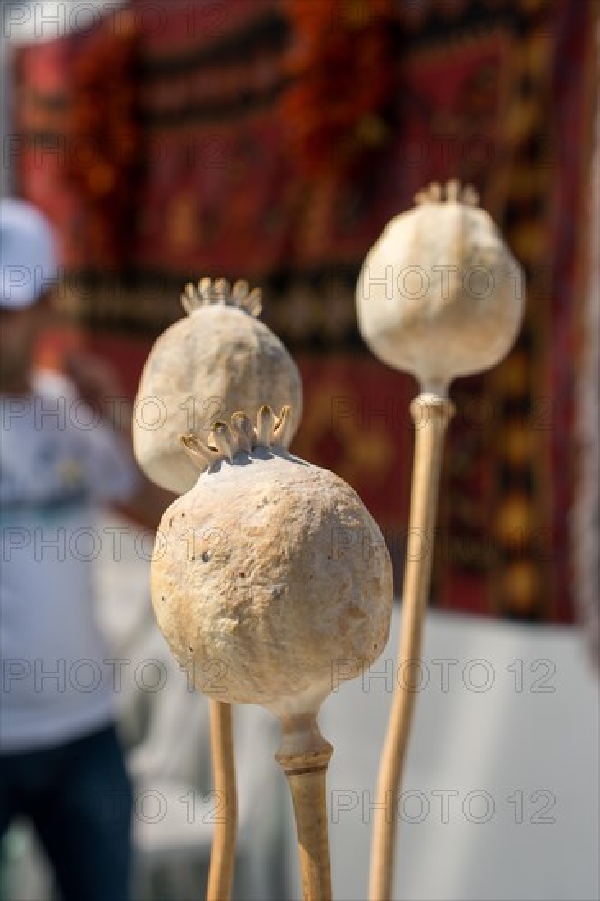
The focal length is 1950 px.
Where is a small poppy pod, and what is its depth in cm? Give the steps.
Position in the image: (269, 570)
Edges: (236, 413), (299, 711)
Size in pixels = sqrt((299 - 236)**2 + (711 - 413)**2) = 305 px
Physical size ~ 5.3 cm
Depth = focal length * physical size / size in pixels = 1950 * 5.3 / 305 = 33.9 cm
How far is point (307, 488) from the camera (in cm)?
33.9
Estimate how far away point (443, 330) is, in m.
0.396
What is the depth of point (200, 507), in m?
0.341
